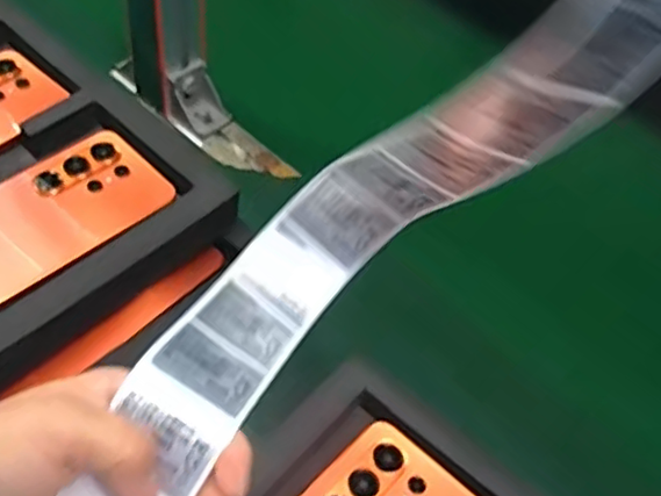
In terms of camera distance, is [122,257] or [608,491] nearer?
[122,257]

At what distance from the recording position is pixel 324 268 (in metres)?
0.331

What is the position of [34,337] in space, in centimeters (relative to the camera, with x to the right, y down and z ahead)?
(-15.2, 4.6, 34.6)

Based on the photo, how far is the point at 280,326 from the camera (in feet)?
1.030

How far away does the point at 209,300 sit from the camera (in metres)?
0.303

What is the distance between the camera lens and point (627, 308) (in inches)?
20.64

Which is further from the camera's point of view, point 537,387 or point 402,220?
point 537,387

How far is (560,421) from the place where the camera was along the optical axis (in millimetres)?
512

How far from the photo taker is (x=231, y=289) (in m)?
0.313

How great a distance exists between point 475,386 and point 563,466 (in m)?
0.082

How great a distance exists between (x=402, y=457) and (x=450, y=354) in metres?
0.193

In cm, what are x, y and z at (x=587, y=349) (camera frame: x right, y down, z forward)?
(18.2, 7.5, 52.5)

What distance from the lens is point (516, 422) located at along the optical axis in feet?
1.715

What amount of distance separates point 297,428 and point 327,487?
0.034 metres

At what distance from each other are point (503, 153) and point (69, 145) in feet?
0.970

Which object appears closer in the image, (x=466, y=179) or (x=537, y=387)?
(x=466, y=179)

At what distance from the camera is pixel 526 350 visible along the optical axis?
0.539 meters

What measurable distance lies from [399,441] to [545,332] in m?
0.211

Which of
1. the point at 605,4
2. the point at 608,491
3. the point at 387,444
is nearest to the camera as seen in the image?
the point at 605,4

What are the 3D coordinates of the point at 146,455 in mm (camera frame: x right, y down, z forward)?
(-63, 72, 232)

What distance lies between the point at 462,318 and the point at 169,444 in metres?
0.347

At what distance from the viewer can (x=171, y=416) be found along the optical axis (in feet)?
0.819

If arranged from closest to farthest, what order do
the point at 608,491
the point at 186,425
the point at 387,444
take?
the point at 186,425, the point at 387,444, the point at 608,491
